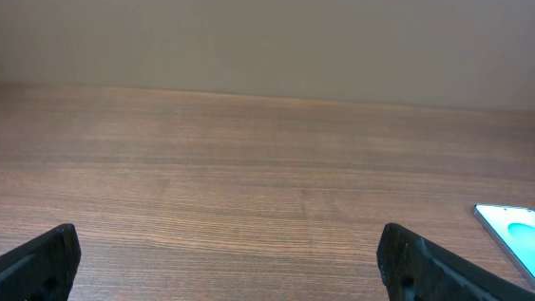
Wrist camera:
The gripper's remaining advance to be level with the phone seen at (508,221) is 19.1 centimeters.
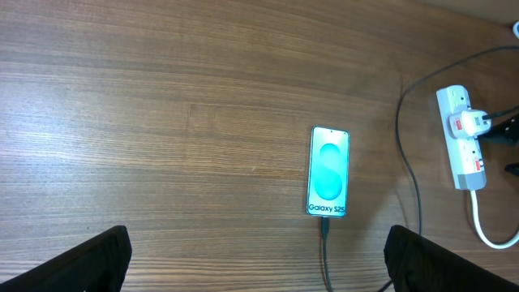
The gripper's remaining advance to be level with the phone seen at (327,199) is 27.7 centimeters.
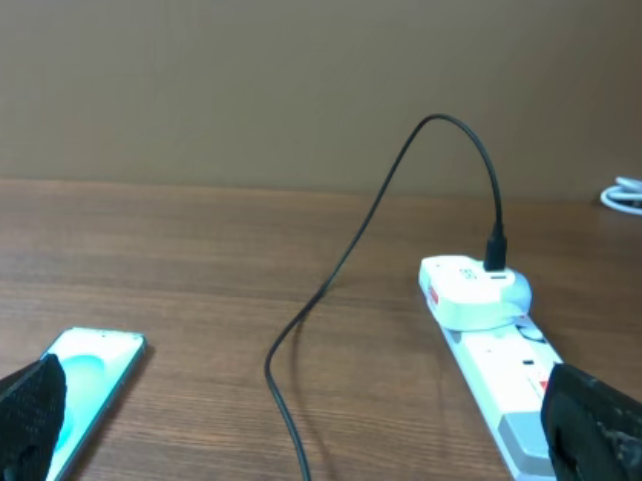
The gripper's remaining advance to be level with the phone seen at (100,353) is 20.7 centimeters.
